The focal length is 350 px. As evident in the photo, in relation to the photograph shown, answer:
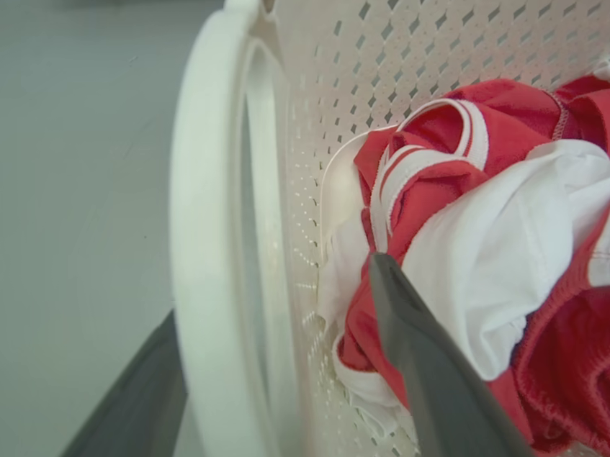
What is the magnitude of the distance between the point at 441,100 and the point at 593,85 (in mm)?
98

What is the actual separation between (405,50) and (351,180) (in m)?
0.07

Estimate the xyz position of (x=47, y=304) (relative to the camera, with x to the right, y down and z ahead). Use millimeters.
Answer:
(-161, 47, 210)

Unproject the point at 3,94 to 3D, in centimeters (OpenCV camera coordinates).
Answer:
(-20.8, -9.3, 23.8)

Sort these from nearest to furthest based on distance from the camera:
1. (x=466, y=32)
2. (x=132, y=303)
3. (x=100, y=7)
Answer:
(x=466, y=32) → (x=132, y=303) → (x=100, y=7)

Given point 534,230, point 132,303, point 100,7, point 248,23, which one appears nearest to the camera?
point 248,23

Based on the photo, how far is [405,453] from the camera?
151 mm

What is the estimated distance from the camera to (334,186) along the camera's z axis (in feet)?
0.64

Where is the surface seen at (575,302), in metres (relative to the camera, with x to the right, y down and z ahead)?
(0.107, 0.029, 0.136)

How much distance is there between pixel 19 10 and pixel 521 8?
322mm

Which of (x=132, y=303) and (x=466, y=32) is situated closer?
(x=466, y=32)

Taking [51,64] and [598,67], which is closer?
[598,67]

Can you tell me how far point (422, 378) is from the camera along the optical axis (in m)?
0.07

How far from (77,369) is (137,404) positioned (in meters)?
0.19

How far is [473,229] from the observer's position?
0.13 m

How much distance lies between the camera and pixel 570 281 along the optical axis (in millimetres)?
129

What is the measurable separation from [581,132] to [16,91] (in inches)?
14.03

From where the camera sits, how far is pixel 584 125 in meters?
0.19

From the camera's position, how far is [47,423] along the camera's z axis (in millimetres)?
196

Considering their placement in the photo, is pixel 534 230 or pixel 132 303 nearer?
pixel 534 230

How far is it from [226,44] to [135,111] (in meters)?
0.20

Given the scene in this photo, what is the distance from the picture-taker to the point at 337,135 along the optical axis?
18.9 centimetres

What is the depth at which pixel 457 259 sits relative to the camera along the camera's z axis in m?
0.13
